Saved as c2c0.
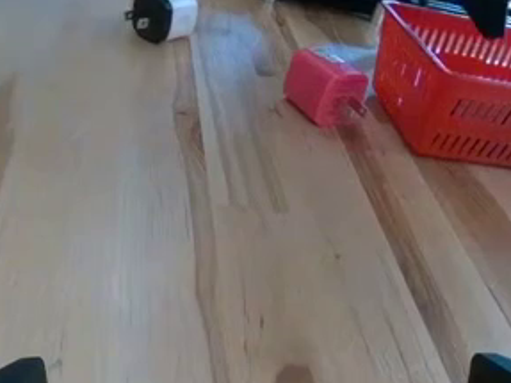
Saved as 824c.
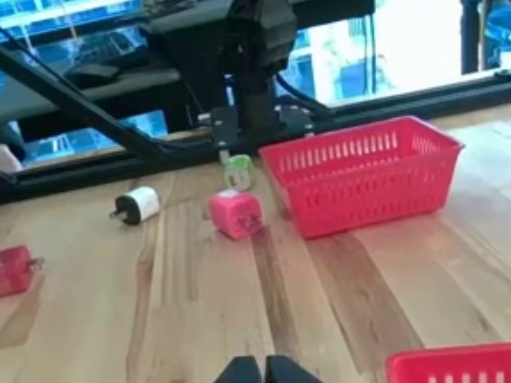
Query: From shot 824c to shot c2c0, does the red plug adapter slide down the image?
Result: No.
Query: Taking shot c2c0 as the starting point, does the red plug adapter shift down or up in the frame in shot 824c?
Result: Down.
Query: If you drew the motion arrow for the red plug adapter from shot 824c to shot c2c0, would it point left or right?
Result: Right.
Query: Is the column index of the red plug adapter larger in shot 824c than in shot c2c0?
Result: No.
